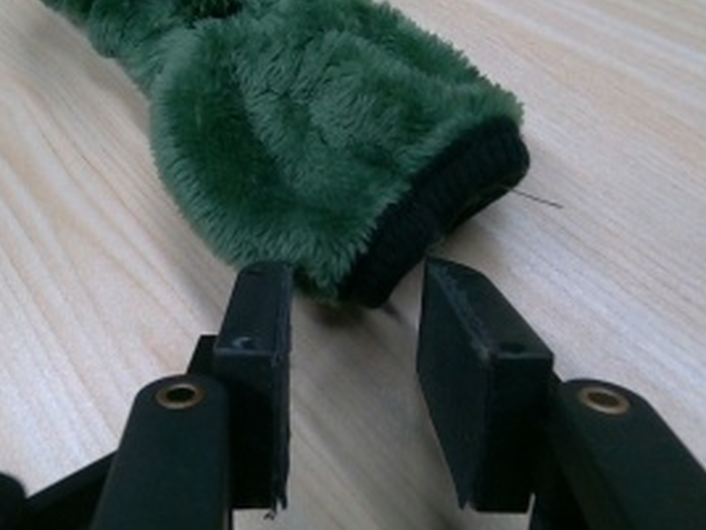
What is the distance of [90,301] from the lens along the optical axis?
0.428 ft

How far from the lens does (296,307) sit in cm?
12.5

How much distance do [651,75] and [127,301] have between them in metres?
0.14

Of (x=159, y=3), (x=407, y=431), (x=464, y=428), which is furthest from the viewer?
(x=159, y=3)

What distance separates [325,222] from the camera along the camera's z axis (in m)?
0.11

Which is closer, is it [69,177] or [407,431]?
[407,431]

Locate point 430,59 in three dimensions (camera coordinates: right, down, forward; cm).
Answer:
(1.6, -4.4, 12.3)

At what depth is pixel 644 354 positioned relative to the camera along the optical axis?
115 millimetres

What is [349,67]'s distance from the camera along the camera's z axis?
118 mm

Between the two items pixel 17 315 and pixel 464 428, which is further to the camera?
pixel 17 315

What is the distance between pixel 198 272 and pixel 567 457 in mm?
91

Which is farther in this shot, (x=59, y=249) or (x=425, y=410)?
(x=59, y=249)

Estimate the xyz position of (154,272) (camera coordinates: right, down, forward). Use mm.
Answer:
(-47, 2, 132)

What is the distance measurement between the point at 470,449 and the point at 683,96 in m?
0.11

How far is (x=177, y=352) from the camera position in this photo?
0.404 feet

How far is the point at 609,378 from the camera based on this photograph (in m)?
0.11

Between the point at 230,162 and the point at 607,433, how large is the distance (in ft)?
0.28

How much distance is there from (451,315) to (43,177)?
122 millimetres

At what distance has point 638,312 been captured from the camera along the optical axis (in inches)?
4.65

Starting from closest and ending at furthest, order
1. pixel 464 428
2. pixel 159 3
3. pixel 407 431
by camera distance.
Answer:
pixel 464 428 → pixel 407 431 → pixel 159 3

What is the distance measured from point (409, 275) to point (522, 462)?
5.7 cm

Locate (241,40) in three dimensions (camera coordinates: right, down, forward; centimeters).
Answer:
(-2.5, -5.0, 12.5)

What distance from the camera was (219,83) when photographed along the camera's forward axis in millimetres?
123
